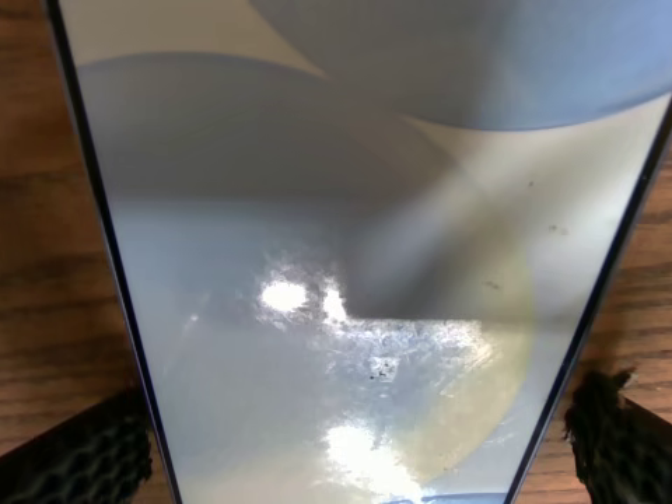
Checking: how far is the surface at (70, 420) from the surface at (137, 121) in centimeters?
Around 5.1 centimetres.

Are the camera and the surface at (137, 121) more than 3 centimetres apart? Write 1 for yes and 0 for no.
1

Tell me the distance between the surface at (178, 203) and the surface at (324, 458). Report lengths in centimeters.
Around 6.2 centimetres.

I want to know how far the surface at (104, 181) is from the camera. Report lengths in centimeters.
Around 6.7 centimetres.

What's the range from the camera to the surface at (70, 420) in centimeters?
Around 7.6 centimetres.

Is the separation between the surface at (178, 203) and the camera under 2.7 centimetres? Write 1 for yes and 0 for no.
0

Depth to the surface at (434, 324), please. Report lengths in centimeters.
Around 7.8 centimetres.

